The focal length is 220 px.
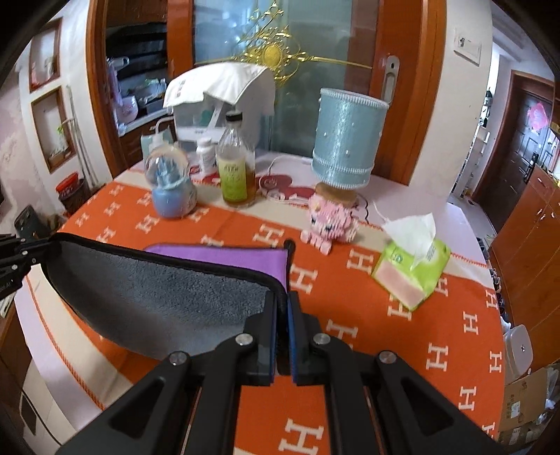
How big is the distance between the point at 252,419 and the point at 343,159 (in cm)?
43.1

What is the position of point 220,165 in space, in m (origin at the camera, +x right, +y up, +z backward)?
(-0.115, 0.144, -0.379)

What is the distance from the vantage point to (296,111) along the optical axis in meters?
0.594

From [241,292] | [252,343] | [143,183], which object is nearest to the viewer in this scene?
[252,343]

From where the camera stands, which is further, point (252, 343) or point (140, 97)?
point (140, 97)

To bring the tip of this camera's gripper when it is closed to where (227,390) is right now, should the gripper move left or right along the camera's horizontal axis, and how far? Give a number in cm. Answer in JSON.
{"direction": "left", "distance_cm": 1.7}

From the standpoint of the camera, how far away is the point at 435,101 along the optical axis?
37.6 cm

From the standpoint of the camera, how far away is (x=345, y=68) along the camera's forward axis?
44.7 centimetres

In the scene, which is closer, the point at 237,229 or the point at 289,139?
the point at 237,229

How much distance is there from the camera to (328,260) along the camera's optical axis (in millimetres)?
363

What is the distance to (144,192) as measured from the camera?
1.619 ft

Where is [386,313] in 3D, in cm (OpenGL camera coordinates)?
(16.4, -11.3, -29.1)

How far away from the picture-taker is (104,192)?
0.503 m

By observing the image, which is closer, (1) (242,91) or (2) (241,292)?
(2) (241,292)

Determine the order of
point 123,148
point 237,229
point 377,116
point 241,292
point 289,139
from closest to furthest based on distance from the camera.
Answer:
point 241,292, point 377,116, point 237,229, point 289,139, point 123,148

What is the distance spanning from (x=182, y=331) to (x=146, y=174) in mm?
355

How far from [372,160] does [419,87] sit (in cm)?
31.7

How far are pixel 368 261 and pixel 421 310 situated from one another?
0.440ft

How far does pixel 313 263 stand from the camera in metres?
0.357

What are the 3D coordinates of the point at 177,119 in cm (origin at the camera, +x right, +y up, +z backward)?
(-32.9, 38.6, -54.1)

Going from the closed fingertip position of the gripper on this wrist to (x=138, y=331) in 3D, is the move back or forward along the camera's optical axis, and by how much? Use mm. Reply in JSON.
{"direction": "forward", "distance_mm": 26}

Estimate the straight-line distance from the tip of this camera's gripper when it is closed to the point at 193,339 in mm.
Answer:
86

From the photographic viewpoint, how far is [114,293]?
15.0 centimetres

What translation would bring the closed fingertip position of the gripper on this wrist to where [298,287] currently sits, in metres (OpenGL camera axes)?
(0.026, -0.035, -0.194)

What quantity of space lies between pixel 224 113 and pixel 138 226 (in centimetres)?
36.9

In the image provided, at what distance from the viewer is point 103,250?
0.464 ft

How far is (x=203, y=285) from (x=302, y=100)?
64.3cm
